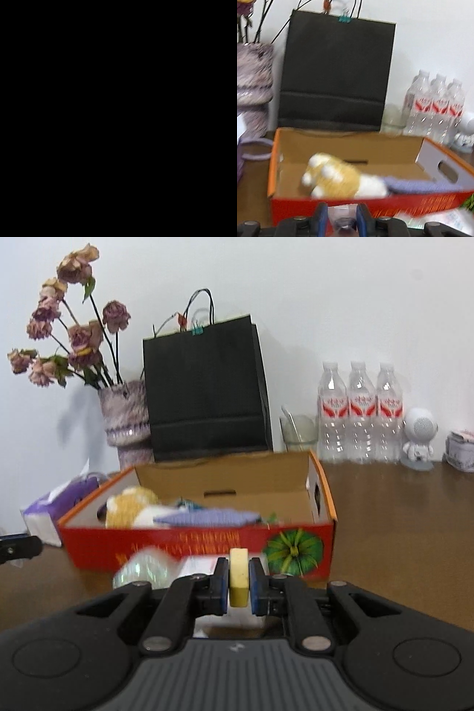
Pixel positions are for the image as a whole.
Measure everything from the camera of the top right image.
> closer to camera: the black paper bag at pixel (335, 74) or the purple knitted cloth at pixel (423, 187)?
the purple knitted cloth
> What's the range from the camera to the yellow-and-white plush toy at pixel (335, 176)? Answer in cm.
roughly 26.2 centimeters
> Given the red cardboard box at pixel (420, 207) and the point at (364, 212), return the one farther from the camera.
the red cardboard box at pixel (420, 207)
